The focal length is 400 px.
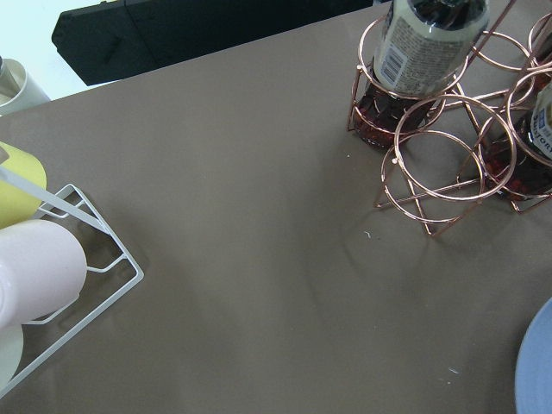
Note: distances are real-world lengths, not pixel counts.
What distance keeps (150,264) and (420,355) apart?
0.270 meters

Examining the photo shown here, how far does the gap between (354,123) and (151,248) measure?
243 mm

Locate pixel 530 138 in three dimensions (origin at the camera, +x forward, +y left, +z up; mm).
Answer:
(301, -191, 53)

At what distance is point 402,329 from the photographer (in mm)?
367

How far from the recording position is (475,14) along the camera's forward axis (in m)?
0.250

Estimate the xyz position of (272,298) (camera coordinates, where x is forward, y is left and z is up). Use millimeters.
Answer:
(384, 4, -86)

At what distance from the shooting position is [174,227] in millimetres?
413

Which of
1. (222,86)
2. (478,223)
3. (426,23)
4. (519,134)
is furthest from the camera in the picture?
(222,86)

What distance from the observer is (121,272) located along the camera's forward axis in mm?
403

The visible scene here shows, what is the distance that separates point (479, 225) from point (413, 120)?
0.125 m

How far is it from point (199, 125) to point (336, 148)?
0.505 feet

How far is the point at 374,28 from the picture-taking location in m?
0.468

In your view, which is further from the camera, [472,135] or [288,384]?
[472,135]

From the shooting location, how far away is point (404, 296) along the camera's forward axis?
376mm

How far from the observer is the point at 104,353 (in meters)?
0.381

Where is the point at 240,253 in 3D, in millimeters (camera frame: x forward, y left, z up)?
(400, 36, -44)

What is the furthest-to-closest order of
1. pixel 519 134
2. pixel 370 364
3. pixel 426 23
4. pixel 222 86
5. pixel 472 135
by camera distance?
1. pixel 222 86
2. pixel 472 135
3. pixel 370 364
4. pixel 519 134
5. pixel 426 23

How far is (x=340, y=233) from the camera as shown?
0.398m

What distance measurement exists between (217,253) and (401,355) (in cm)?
19.7

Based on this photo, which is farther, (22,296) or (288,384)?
(288,384)

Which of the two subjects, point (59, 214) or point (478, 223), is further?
point (59, 214)

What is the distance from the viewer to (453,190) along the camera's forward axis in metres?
0.403

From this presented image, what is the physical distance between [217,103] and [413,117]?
0.215 metres
